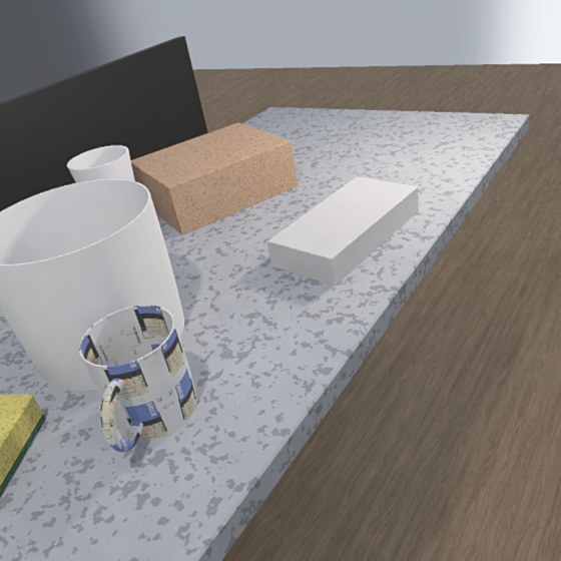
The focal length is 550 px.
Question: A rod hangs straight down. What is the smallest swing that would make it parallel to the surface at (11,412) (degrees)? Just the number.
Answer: 89

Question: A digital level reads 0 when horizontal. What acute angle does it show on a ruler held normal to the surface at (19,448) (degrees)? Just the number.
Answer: 1

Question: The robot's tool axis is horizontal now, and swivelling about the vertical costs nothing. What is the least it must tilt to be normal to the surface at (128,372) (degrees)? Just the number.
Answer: 0

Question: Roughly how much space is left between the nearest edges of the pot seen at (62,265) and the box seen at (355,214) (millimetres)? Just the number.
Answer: 119

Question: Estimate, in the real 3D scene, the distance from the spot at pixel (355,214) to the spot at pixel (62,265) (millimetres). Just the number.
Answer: 348

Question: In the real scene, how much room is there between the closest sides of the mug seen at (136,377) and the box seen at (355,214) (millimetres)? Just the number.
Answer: 191

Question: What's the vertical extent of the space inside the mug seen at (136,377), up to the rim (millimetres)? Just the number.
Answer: 83

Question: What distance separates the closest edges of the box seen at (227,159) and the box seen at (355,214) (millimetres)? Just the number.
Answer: 114

